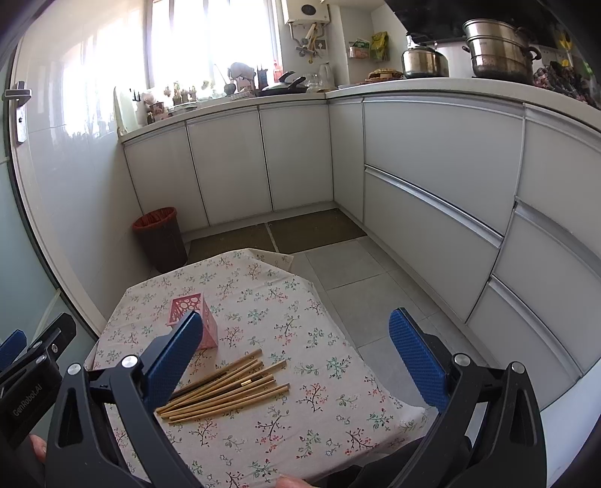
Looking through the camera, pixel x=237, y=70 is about 45.3 inches away.
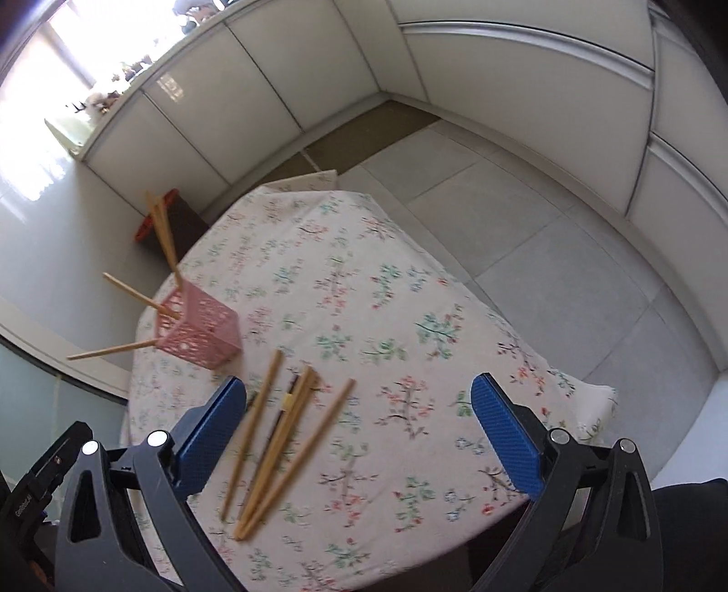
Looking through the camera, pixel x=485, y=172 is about 26.0 inches away.
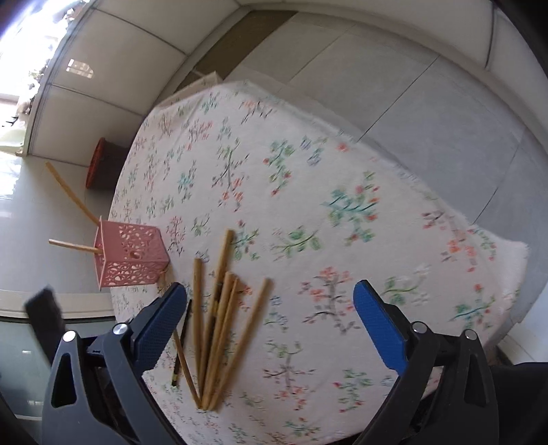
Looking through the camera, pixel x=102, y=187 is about 30.6 inches away.
